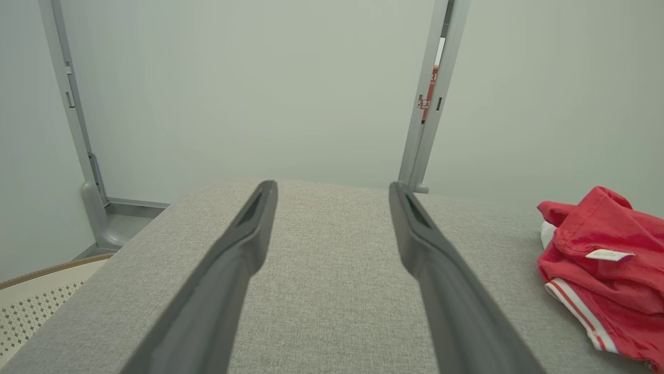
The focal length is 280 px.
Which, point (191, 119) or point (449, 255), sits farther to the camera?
point (191, 119)

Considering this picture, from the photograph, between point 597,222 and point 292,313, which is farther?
point 597,222

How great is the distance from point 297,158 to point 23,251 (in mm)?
645

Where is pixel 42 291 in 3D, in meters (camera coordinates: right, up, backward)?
(-0.582, -0.213, -0.521)

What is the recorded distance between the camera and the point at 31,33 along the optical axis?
0.461 m

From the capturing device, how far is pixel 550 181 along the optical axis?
2.779ft

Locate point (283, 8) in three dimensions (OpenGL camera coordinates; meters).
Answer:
(-0.118, 0.436, -0.655)

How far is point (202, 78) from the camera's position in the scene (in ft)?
2.392

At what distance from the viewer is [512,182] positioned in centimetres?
85.2

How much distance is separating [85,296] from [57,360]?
74 millimetres

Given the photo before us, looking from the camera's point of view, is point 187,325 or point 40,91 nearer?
point 187,325

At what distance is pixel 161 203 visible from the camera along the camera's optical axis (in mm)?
903

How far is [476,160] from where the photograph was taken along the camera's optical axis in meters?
0.823

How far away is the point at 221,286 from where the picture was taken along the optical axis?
67 millimetres

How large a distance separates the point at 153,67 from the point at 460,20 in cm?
80.3

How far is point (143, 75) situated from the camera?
725 millimetres

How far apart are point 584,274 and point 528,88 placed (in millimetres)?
634
